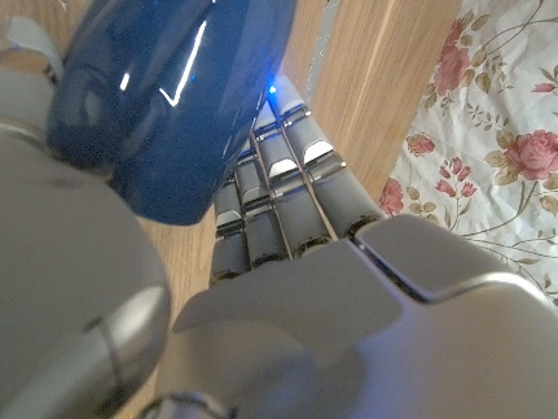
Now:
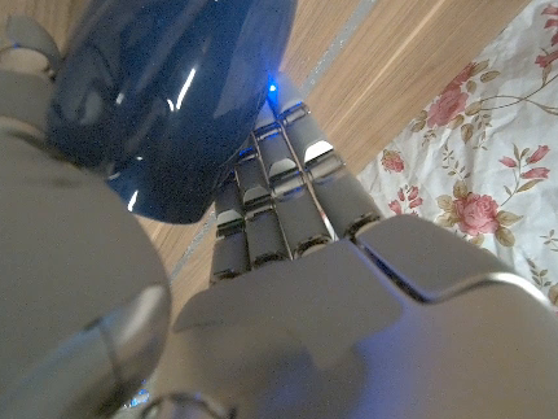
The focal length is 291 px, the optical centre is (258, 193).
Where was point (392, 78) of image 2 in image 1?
[384, 66]
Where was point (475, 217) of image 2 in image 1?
[537, 158]
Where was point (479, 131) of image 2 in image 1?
[496, 74]
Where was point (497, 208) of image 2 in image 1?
[557, 137]
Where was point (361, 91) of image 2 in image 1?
[359, 90]
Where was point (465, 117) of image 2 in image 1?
[474, 69]
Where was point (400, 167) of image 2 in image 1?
[431, 146]
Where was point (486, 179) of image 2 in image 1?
[528, 115]
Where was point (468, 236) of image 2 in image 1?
[539, 182]
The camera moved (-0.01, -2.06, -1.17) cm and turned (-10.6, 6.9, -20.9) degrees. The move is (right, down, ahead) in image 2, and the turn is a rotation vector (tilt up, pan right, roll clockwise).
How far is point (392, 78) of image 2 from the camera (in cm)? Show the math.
Match in image 1: (384, 66)
Lens distortion: small, but non-square pixels can throw off triangulation
Depth ≈ 38.3 cm
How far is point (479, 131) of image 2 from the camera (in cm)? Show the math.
Match in image 1: (496, 74)
Lens distortion: small, but non-square pixels can throw off triangulation
Depth ≈ 41.0 cm
